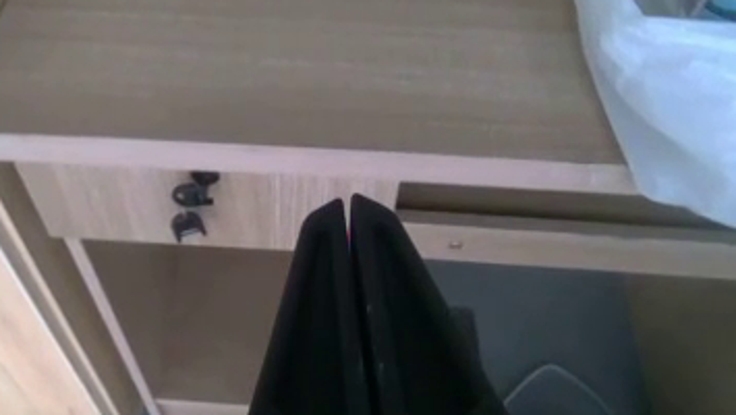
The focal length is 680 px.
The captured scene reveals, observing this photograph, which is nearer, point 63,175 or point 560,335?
point 63,175

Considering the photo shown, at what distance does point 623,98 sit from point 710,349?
653 millimetres

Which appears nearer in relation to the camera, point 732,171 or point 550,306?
point 732,171

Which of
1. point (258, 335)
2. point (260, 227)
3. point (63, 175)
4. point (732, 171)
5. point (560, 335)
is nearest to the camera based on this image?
point (732, 171)

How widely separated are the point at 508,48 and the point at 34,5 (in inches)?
14.60

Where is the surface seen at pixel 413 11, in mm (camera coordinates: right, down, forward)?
(33, -154, 568)

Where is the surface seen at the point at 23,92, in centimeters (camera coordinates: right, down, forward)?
(-24.5, -8.2, 46.9)

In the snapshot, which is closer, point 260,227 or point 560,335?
point 260,227

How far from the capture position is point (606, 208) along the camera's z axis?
0.584 m

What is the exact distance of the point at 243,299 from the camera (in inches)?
41.07

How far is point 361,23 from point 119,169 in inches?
8.57

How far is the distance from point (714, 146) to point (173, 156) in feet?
1.087

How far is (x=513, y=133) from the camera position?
19.44 inches

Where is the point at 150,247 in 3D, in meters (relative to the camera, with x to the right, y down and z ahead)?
(-0.281, 0.052, 0.859)

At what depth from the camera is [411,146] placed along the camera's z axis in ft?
1.561

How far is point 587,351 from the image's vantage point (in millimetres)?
1187

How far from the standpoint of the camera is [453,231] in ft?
1.879

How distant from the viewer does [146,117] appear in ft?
1.530

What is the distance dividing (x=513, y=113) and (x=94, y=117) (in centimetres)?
29.2

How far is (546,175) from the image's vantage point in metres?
0.490

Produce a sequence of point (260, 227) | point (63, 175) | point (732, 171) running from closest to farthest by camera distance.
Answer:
point (732, 171) < point (63, 175) < point (260, 227)

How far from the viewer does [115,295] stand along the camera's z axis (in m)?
0.718

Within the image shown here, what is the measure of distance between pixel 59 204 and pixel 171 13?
17.6cm
